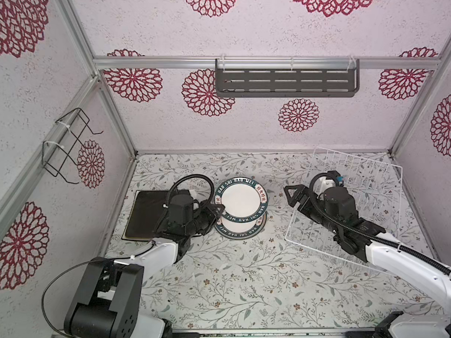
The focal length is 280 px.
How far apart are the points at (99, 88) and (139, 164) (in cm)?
34.3
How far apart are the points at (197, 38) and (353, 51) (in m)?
0.523
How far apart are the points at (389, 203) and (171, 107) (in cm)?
93.4
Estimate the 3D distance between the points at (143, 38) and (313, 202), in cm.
75.2
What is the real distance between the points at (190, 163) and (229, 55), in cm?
47.6
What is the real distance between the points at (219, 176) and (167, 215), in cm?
45.8
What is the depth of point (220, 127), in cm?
118.6
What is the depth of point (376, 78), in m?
1.017
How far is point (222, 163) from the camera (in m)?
1.199
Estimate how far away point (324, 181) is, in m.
0.755
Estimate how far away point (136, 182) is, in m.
1.128
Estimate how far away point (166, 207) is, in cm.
70.2
